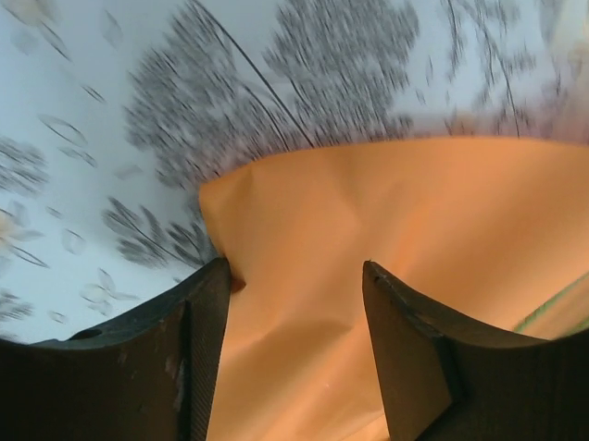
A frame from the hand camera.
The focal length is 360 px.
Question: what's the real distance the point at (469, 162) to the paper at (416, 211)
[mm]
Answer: 35 mm

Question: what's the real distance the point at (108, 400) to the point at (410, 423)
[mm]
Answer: 67 mm

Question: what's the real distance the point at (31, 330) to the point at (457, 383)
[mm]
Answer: 146 mm

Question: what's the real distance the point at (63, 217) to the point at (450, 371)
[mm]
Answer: 120 mm

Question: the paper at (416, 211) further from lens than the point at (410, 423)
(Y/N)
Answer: Y

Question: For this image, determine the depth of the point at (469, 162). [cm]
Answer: 17.8 cm

